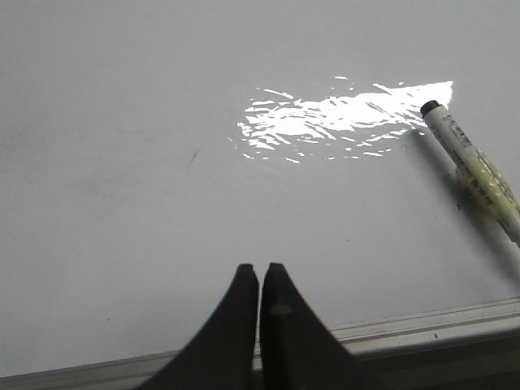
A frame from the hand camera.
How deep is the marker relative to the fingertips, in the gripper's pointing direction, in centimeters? 14.5 centimeters
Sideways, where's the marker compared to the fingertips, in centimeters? Right: 14.1 centimeters
